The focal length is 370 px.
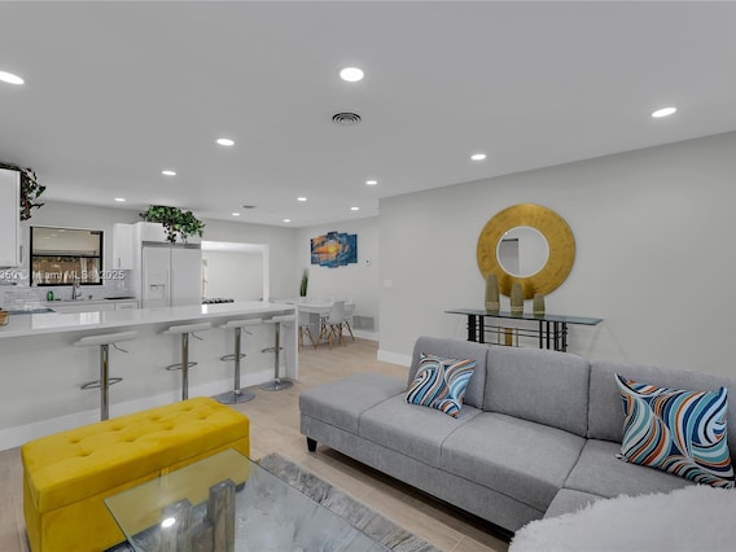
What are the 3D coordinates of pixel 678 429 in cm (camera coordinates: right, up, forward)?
(137, -68, 160)

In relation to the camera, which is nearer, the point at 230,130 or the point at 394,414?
the point at 394,414

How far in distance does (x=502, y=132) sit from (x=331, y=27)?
1774mm

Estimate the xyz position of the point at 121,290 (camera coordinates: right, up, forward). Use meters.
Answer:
(-4.08, -0.24, 6.14)

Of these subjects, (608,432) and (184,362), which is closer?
(608,432)

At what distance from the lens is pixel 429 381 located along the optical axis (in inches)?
96.3

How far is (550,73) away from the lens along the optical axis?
2.05 metres

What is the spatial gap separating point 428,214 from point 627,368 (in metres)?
3.30

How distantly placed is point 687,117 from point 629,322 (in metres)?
1.79

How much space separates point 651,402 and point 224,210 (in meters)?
6.27

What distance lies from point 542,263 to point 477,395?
216 centimetres

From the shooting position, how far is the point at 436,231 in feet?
16.0

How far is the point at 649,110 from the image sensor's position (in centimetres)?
254

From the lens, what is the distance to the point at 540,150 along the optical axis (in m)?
3.37

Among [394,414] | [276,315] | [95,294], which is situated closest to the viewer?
[394,414]

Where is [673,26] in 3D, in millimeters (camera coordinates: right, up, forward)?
(1397, 1141, 1656)

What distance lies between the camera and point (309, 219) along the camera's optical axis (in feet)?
24.6

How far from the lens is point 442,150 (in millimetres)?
3357

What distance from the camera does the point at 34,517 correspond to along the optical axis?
5.37 feet

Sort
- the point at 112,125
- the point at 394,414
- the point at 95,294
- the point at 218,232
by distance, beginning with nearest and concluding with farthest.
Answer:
the point at 394,414 < the point at 112,125 < the point at 95,294 < the point at 218,232

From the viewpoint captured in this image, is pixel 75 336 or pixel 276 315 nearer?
pixel 75 336

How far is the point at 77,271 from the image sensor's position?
19.2 ft

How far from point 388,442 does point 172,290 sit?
5107 mm
